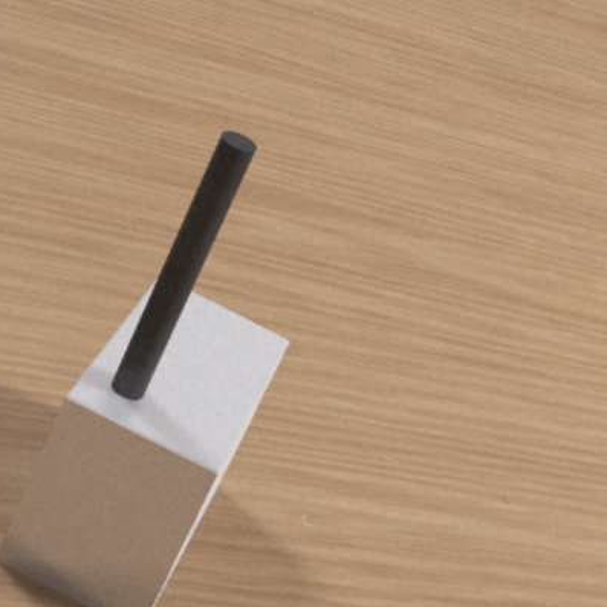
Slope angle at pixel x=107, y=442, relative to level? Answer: 90°.
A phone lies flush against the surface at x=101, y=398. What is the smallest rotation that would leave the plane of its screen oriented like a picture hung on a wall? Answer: 90°.
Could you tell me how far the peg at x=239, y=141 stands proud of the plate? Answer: 6 centimeters.
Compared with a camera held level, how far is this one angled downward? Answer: 27°.
